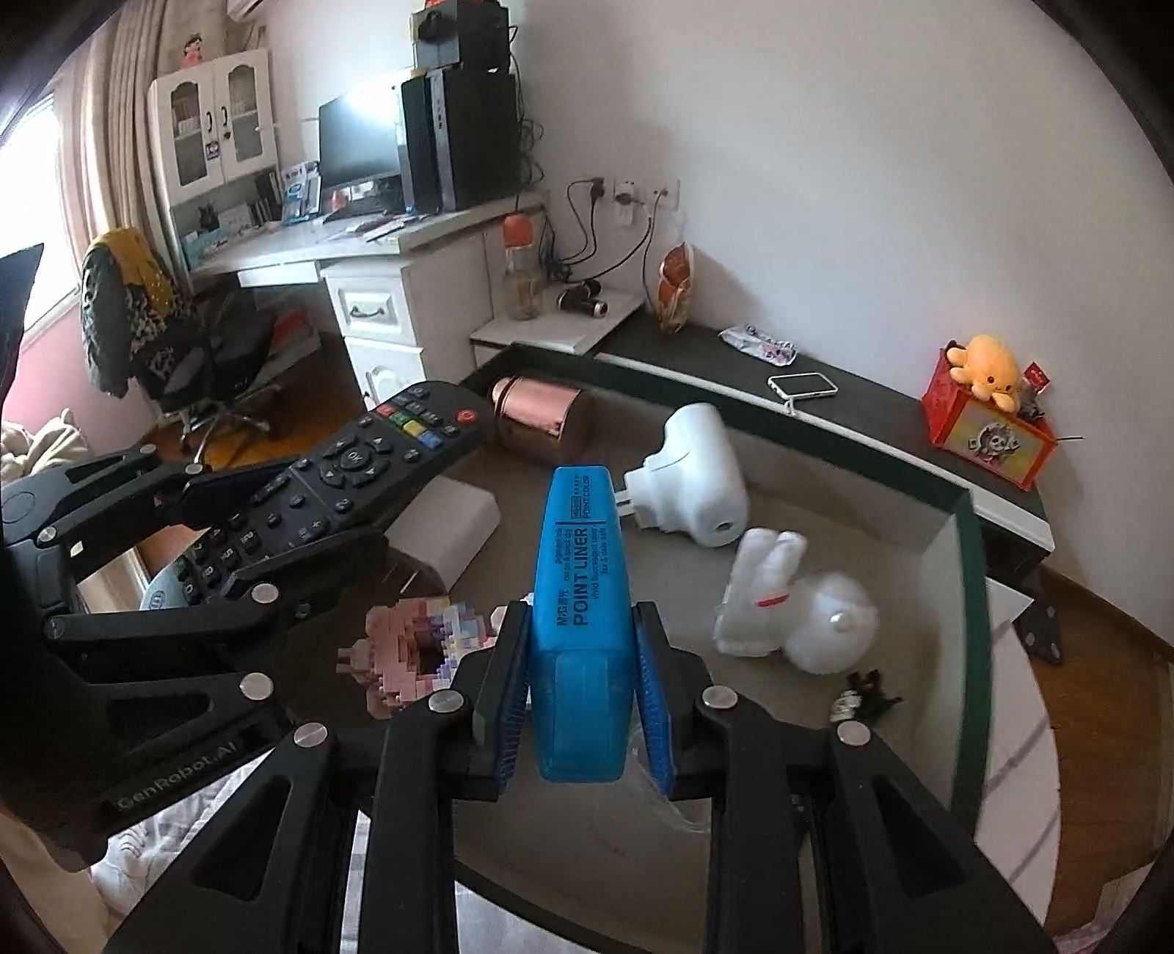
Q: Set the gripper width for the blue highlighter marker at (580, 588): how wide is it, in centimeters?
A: 2.4
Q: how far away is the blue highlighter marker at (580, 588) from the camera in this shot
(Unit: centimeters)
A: 11.1
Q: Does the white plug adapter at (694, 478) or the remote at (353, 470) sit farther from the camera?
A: white plug adapter
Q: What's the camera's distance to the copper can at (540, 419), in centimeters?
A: 23.3
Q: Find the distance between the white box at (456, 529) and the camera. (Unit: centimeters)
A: 20.1
